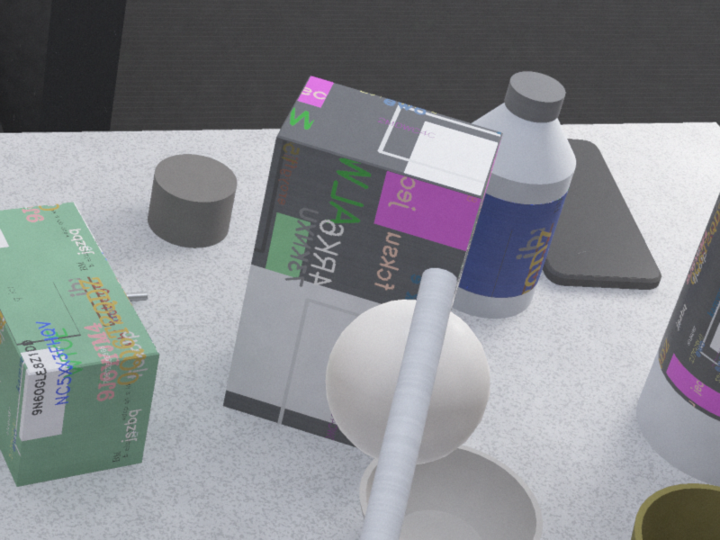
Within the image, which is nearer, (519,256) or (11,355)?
(11,355)

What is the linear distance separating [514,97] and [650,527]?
0.26m

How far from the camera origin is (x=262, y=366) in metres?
0.83

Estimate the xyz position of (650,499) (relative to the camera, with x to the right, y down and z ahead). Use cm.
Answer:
(12.2, 9.7, 71.8)

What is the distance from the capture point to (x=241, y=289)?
92.8 centimetres

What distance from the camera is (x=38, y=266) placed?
0.80 m

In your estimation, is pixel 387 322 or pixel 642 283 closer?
pixel 387 322

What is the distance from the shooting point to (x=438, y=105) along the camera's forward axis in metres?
2.58

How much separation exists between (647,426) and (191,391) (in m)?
0.24

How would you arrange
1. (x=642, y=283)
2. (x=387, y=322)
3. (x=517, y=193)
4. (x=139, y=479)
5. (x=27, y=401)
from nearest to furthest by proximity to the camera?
(x=387, y=322)
(x=27, y=401)
(x=139, y=479)
(x=517, y=193)
(x=642, y=283)

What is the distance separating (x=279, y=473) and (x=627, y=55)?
6.963 feet

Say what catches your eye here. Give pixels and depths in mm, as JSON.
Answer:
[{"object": "ball", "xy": [376, 375], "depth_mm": 561}, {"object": "bottle", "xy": [518, 200], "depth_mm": 903}]

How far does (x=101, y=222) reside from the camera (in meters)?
0.95

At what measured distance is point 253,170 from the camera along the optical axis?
3.354ft

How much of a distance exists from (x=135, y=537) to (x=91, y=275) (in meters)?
0.12

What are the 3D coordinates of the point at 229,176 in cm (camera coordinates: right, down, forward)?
(-7.3, -5.2, 95.5)

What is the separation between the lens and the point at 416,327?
553mm

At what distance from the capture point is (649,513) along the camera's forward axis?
28.31 inches
